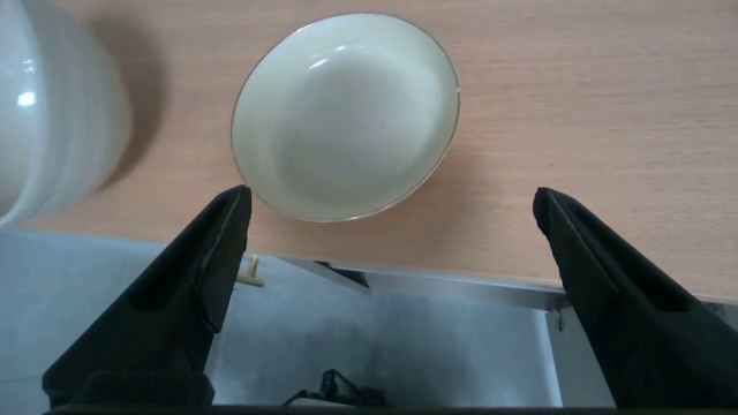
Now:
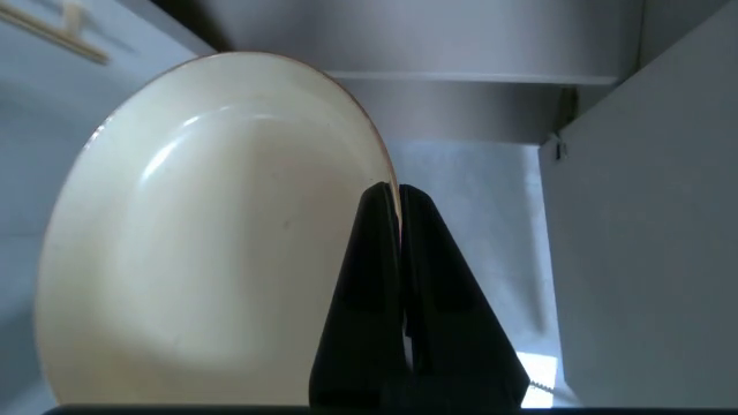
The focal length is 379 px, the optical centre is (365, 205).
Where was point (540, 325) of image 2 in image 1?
out of view
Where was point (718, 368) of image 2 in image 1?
out of view
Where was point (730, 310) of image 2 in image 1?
out of view
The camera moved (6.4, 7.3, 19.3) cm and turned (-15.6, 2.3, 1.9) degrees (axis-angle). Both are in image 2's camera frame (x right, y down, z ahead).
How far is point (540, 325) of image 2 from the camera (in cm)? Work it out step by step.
In image 1: out of view, so can't triangulate
Depth ≈ 72.0 cm
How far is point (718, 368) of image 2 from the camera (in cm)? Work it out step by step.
In image 1: out of view, so can't triangulate
Depth ≈ 21.2 cm
